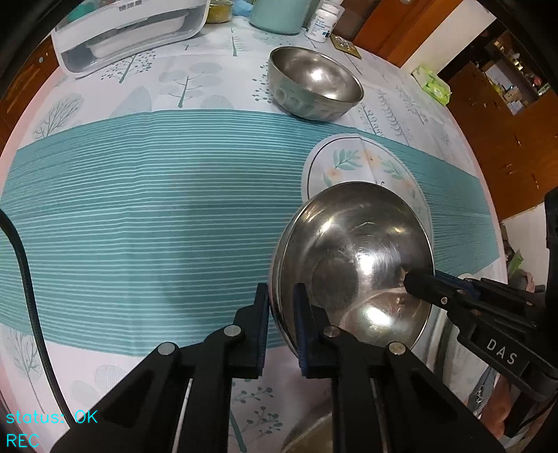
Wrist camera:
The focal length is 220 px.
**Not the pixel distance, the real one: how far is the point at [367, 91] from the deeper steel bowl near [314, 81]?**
About 16.5 cm.

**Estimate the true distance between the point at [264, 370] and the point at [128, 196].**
About 18.1 cm.

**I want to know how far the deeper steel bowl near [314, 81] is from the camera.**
About 20.7 cm.

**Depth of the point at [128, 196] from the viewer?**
About 14.7 cm.

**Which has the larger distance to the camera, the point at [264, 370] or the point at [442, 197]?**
The point at [442, 197].

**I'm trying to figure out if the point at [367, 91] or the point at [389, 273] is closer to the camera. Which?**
The point at [389, 273].

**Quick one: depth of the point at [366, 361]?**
About 6.4 cm.

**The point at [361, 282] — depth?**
About 15.0 cm.

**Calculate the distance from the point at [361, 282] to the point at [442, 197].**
About 26.8 cm.

